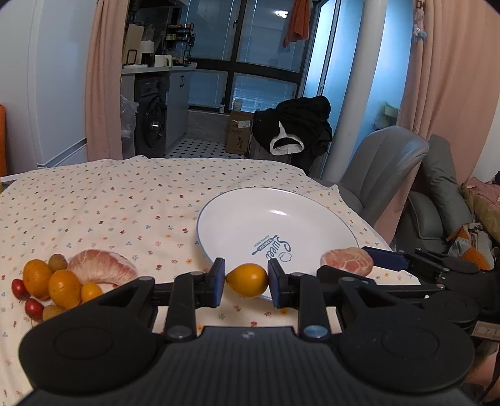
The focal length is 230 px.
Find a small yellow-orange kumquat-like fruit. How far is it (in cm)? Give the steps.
Pixel: (247, 280)
Opposite edges: (234, 292), (263, 268)
Apparent span = √((263 − 234)² + (292 − 268)²) = 38 px
Real span ≈ 2.4 cm
Distance from the camera = focal length × real span / apparent span = 230 × 2.4 / 38 = 14.5 cm
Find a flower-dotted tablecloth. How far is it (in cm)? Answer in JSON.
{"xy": [125, 200], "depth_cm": 33.7}
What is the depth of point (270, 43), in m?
2.156
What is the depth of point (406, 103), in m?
0.882
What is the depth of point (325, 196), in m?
0.430
